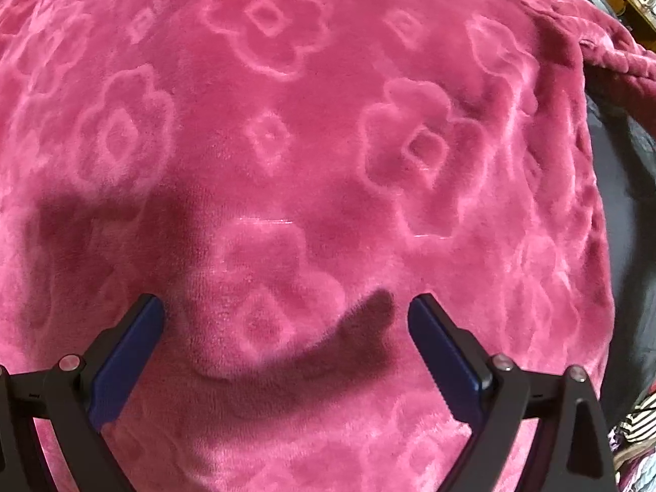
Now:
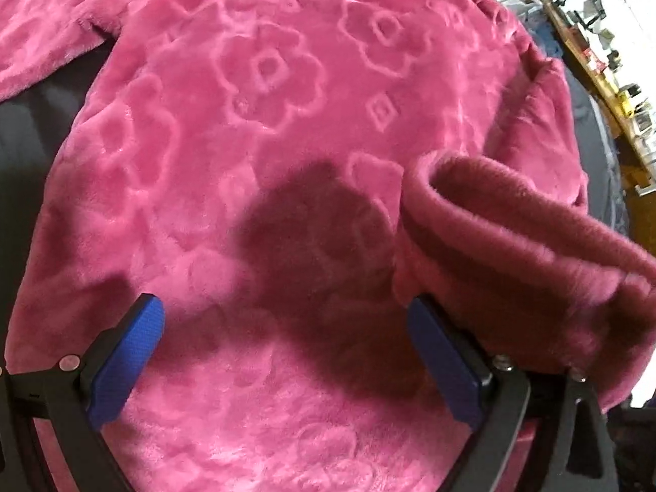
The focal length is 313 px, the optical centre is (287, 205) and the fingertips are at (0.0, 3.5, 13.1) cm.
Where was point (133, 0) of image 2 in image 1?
out of view
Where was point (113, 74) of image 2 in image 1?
out of view
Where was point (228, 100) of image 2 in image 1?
[24, 87]
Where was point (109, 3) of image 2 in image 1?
out of view
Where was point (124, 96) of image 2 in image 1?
out of view
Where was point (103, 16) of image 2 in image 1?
out of view
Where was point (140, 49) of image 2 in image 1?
out of view
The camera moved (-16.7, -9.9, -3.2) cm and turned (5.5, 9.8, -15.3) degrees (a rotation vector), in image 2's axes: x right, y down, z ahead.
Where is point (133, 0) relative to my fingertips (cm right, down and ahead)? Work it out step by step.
Same point in image 1: out of view, so can't triangulate
Depth by eye ≈ 17.1 cm
Right of the camera ≈ -11.2 cm
Down from the camera ≈ -15.0 cm
Offset = (right, down, depth) - fingertips = (-11.2, -15.0, 17.1) - (0.0, 3.5, 13.1) = (-11.2, -18.5, 4.0) cm
Between the fingers? no
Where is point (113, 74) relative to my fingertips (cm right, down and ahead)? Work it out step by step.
Same point in image 1: out of view, so can't triangulate
Depth by eye ≈ 15.5 cm
Right of the camera ≈ -10.5 cm
Down from the camera ≈ -7.9 cm
Offset = (right, down, depth) - fingertips = (-10.5, -7.9, 15.5) - (0.0, 3.5, 13.1) = (-10.5, -11.4, 2.4) cm
Between the fingers? no
